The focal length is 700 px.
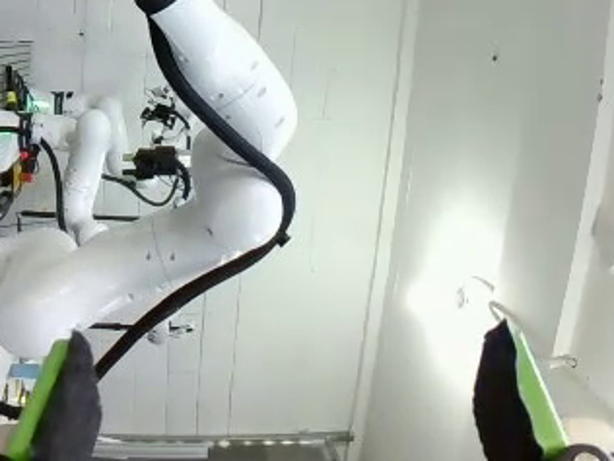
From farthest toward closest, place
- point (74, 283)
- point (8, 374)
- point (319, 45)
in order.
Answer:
1. point (319, 45)
2. point (8, 374)
3. point (74, 283)

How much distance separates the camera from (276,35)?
382.2 centimetres

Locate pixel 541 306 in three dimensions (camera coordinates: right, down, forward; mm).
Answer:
(907, 302, 2630)

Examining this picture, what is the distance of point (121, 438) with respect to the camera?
427.4 centimetres

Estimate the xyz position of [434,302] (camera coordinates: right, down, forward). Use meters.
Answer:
(0.658, 0.375, 3.601)

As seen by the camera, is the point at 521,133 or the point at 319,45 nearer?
the point at 521,133

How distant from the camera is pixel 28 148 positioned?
82.35 inches

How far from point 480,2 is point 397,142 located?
1.170 m

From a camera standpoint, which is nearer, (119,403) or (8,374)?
(8,374)

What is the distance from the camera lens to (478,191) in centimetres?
316.4

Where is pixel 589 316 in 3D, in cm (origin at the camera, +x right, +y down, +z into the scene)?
(100.5, 31.6, 237.0)

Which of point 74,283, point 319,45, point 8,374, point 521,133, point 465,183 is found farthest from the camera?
point 319,45

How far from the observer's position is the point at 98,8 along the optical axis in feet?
11.706

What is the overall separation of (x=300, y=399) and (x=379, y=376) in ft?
1.766

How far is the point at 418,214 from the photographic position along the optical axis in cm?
381.4

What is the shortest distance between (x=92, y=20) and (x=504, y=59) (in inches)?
85.15

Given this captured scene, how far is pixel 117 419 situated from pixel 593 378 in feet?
9.686

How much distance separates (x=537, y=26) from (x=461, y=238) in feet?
3.599

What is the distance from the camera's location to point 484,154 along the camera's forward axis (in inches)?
122.65

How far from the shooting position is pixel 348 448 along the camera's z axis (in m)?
4.676

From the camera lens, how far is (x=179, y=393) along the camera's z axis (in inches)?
168.23

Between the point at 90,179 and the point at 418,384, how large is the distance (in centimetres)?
235.9

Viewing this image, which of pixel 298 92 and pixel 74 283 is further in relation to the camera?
pixel 298 92
